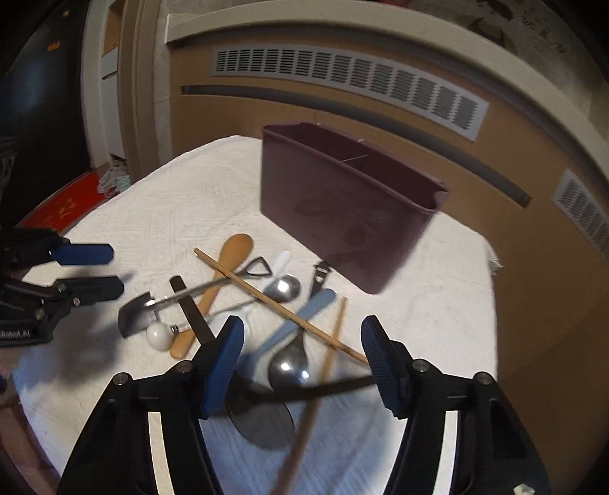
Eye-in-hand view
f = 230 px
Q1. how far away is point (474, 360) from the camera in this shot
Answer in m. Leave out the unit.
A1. 0.177

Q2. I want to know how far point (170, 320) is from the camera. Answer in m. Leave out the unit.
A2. 0.169

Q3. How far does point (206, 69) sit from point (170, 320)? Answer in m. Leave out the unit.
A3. 0.599

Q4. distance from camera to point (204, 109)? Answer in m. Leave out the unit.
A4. 0.493

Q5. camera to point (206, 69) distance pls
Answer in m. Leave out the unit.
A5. 0.412

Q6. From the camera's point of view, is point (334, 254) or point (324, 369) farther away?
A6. point (334, 254)

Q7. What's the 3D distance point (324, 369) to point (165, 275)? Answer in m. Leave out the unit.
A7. 0.167

